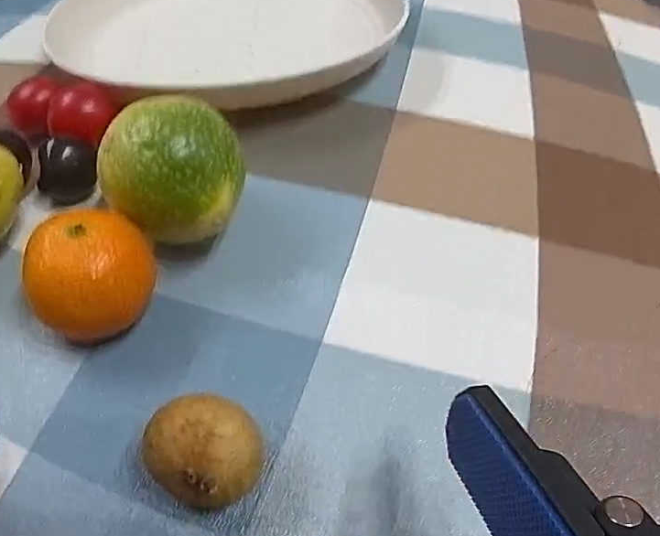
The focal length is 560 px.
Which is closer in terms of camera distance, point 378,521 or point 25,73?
point 378,521

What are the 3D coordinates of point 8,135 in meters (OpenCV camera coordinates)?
(-0.129, -0.054, 0.196)

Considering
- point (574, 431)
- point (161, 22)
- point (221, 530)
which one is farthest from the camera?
point (161, 22)

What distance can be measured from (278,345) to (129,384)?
4.6cm

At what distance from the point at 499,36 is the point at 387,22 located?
0.255 ft

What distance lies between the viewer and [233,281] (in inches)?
7.15

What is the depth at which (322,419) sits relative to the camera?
0.152m

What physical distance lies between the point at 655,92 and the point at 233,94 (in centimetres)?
24.8

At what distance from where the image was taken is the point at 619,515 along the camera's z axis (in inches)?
2.90

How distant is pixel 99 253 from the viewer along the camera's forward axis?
145 millimetres

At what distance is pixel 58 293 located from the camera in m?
0.141

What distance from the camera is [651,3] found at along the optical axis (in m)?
1.602

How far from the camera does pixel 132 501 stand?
5.17 inches

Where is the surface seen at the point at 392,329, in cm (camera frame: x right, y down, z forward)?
(1.9, 1.9, 17.2)

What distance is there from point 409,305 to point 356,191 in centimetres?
5.5

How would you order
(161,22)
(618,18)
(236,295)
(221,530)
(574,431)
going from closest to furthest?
(221,530)
(574,431)
(236,295)
(161,22)
(618,18)

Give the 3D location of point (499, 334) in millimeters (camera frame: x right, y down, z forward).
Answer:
(54, 21, 173)

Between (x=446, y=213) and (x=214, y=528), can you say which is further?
(x=446, y=213)

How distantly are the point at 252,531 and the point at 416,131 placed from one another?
6.93 inches

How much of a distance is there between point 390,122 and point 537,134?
71 millimetres

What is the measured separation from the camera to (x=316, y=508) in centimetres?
13.5

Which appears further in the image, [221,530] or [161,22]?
[161,22]

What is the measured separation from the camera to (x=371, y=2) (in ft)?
1.001
